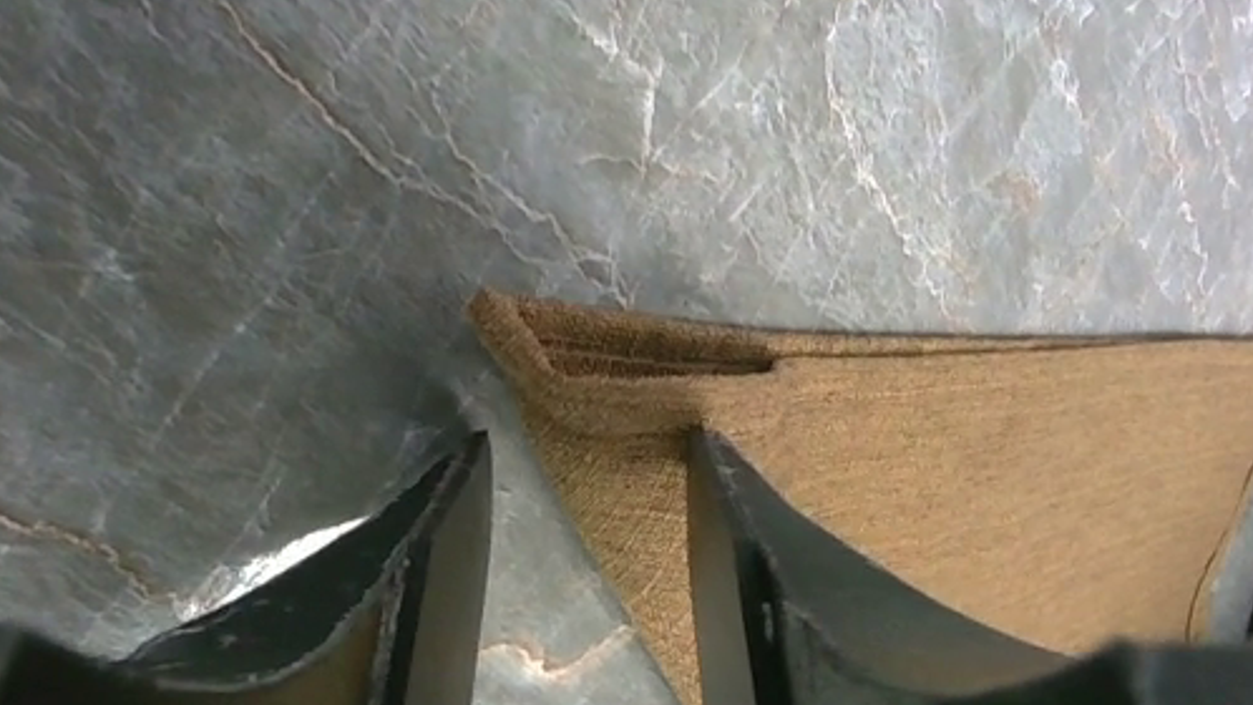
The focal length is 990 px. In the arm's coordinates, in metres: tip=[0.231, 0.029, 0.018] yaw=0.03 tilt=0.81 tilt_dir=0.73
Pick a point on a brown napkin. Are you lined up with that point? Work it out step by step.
Brown napkin: at (1047, 482)
Going straight down, the gripper lands at: (543, 431)
Offset right in the picture ≈ 0.189 m
Offset up in the picture ≈ -0.084 m
Picture right, in the arm's axes = (cos(yaw), sin(yaw)) = (cos(0.03), sin(0.03)) = (1.000, 0.030)
Picture up, in the arm's axes = (-sin(yaw), cos(yaw)) = (-0.030, 1.000)
Move = offset right · picture right + offset up · picture up = 0.189 · (1.000, 0.030) + (-0.084) · (-0.030, 1.000) = (0.192, -0.078) m
Target = tip + move = (0.231, 0.029) + (0.192, -0.078) = (0.423, -0.049) m
Distance to move = √(0.192² + (-0.078)²) = 0.207 m
Lined up (within 0.02 m)? 0.207 ≥ 0.02, so no
